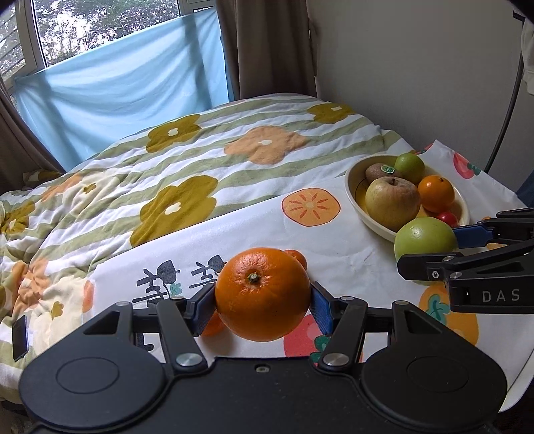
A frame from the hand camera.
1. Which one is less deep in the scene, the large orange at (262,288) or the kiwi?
The large orange
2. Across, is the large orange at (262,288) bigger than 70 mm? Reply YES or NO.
NO
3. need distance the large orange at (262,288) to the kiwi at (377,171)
299 mm
